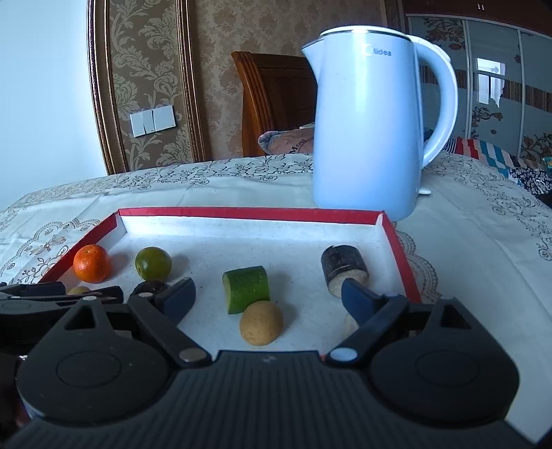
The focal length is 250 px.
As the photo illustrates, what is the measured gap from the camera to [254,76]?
1.028 metres

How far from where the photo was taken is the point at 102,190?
477 millimetres

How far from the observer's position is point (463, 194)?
33.3cm

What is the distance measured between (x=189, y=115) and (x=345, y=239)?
903 millimetres

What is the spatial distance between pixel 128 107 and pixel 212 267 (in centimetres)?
82.0

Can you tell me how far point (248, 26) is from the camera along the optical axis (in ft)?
3.301

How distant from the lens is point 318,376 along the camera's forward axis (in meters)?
0.049

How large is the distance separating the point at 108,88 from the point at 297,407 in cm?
97.6

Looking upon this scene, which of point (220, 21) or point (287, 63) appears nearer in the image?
point (220, 21)

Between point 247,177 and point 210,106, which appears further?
point 210,106

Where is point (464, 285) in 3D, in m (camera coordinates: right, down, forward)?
(0.179, 0.061, 0.177)

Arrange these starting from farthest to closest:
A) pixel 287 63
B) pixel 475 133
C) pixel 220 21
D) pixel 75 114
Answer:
pixel 475 133 → pixel 287 63 → pixel 220 21 → pixel 75 114

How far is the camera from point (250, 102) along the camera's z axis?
1048 millimetres

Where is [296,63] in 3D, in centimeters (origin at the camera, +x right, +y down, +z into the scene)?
(15.4, -83.0, 120.0)

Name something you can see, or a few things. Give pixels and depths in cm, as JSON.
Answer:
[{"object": "pale blue kettle", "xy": [373, 131], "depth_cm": 25.4}]

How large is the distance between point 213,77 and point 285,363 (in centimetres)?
116.8

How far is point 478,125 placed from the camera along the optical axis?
2.198 metres

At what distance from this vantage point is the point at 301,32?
4.030ft
